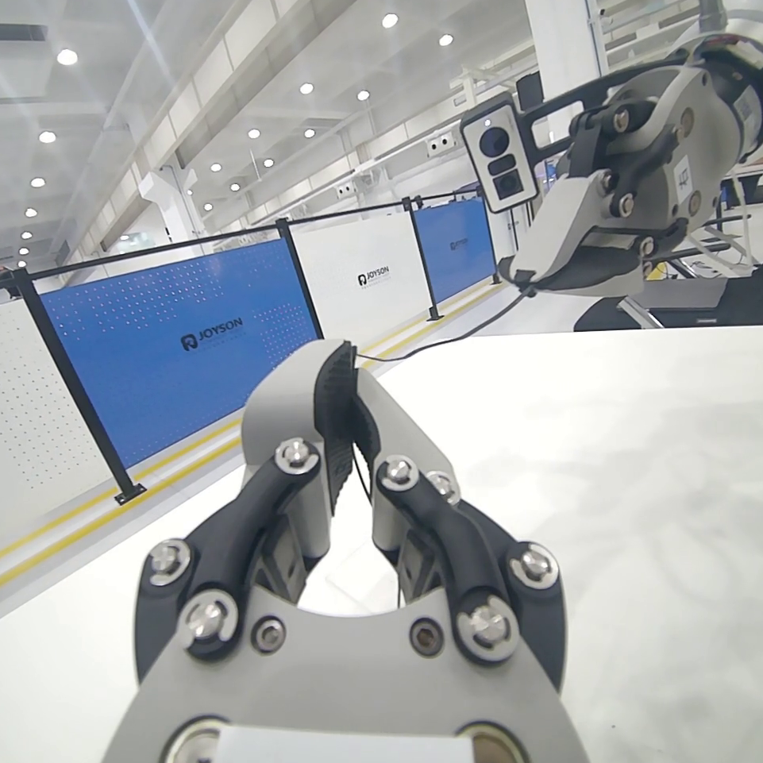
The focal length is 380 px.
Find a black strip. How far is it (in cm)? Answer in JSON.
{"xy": [30, 295], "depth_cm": 155.9}
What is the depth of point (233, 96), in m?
5.058
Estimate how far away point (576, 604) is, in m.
0.213
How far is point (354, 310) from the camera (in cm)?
302.2
